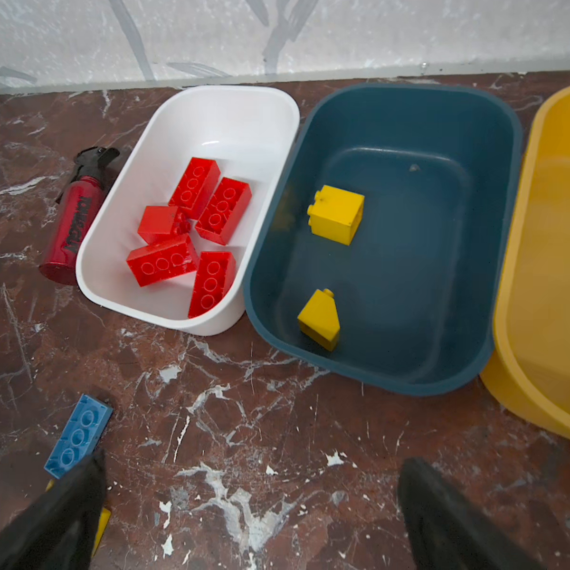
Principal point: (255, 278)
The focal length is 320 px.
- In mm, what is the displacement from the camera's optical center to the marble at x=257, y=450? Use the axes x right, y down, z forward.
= (8, 123, 258)
